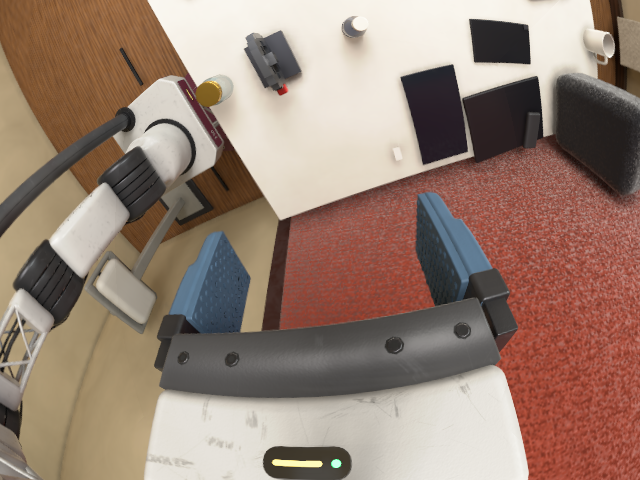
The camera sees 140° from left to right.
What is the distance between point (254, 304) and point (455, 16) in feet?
3.894

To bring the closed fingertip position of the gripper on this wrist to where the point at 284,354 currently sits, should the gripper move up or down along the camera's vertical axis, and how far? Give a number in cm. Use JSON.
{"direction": "down", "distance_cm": 2.9}

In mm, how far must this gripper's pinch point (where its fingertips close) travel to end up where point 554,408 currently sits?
509

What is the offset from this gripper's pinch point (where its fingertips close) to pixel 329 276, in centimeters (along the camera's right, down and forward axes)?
(2.4, 9.8, 56.7)

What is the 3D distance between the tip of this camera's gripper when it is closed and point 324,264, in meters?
0.611

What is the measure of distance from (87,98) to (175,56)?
769mm

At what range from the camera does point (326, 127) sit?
0.670 metres

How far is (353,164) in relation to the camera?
0.747 m

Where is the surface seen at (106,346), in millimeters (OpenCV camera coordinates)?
(-1434, 715, 1237)

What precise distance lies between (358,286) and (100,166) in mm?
2023

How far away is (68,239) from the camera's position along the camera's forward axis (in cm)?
35.5

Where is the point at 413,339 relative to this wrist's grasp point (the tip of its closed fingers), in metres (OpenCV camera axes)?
(0.021, 0.024, -0.074)

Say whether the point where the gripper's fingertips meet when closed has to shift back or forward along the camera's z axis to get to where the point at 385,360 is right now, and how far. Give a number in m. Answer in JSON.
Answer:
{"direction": "back", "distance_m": 0.076}

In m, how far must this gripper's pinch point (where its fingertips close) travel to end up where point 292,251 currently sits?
0.713

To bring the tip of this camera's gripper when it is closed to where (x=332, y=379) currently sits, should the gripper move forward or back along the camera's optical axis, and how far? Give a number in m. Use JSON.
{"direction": "back", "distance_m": 0.076}

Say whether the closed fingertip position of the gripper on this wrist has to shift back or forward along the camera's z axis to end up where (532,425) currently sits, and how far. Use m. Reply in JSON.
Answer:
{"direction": "forward", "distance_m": 0.123}

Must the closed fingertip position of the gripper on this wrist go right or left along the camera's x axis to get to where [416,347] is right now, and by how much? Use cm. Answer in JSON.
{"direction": "right", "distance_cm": 2.1}

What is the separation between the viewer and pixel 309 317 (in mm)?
627

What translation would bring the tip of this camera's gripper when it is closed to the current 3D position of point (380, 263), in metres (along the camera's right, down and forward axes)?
(0.154, 0.060, 0.527)

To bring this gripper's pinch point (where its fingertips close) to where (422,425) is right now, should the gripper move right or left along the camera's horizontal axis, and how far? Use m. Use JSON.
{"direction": "right", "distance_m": 0.019}
